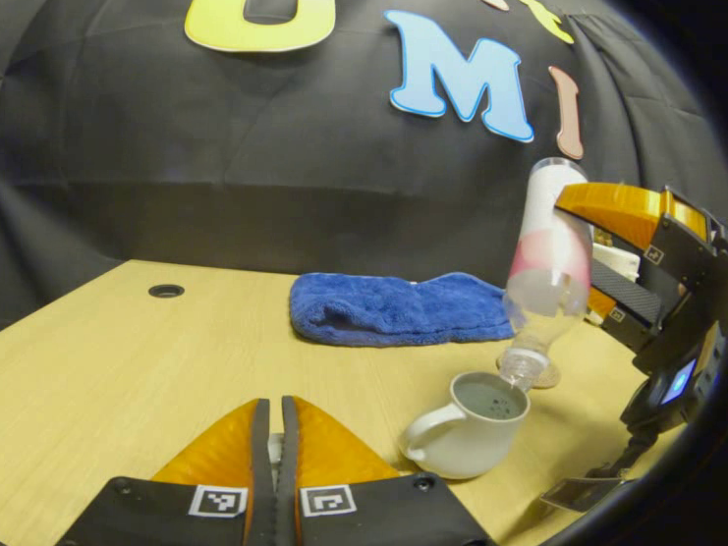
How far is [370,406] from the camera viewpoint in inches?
10.78

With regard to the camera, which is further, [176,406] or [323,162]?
[323,162]

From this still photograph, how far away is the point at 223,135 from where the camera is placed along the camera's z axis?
483 mm

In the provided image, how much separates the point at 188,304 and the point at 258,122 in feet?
1.30

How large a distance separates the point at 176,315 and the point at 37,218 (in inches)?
18.34

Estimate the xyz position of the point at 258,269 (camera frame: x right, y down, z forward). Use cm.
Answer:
(-20.6, -0.7, 59.4)

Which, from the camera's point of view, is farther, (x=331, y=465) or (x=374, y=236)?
(x=374, y=236)

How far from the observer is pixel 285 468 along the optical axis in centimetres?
8.1

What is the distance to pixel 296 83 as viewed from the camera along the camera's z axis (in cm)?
49.4

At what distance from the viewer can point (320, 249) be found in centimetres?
61.1

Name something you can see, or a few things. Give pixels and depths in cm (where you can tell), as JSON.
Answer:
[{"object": "white mug", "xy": [466, 433], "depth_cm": 17.1}, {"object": "blue towel", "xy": [400, 307], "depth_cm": 44.2}, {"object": "wooden table", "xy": [115, 364], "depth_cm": 22.9}, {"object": "water bottle", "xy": [545, 266]}]

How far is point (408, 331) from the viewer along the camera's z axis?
1.343 ft

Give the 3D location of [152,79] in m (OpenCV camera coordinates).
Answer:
(-0.362, -0.427, 0.383)

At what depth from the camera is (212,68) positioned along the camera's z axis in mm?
422

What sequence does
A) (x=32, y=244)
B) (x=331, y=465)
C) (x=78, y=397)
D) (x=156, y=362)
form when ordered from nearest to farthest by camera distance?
(x=331, y=465) < (x=78, y=397) < (x=156, y=362) < (x=32, y=244)

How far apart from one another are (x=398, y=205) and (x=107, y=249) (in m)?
0.62

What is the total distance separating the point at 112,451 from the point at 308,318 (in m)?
0.27

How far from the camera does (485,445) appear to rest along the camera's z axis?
0.16 m
